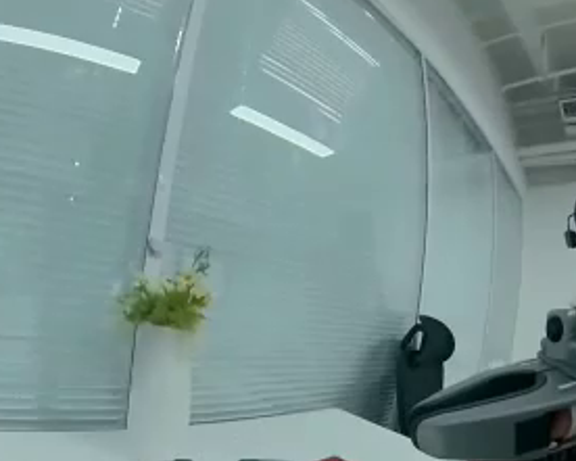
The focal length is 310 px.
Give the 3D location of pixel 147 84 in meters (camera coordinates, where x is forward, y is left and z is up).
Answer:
(0.619, 0.276, 0.321)

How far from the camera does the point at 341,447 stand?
0.592 m

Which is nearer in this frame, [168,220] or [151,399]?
[151,399]

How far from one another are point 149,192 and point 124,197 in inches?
2.04

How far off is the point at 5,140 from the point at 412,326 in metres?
1.400

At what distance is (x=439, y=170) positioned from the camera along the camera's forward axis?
1.506 m

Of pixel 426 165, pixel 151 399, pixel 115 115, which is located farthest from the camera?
pixel 426 165

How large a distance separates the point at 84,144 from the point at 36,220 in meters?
0.169

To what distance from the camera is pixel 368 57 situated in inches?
47.44

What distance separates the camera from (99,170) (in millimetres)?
532

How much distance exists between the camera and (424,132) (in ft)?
4.724

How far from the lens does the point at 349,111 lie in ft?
3.493

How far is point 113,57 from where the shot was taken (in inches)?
22.70

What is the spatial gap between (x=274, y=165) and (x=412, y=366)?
76.8 centimetres

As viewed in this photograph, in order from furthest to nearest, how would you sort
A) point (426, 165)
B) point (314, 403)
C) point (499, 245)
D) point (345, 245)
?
1. point (499, 245)
2. point (426, 165)
3. point (345, 245)
4. point (314, 403)

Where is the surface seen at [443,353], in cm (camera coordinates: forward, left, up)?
(113.2, -61.1, -43.5)

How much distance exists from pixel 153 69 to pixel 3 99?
310mm

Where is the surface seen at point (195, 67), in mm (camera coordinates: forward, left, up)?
(700, 194, 383)

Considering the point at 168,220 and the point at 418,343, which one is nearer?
the point at 168,220

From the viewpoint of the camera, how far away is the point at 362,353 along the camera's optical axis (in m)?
1.011

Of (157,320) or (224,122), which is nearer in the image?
(157,320)

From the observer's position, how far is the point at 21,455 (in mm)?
273

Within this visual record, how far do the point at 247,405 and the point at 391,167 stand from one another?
95.3 centimetres
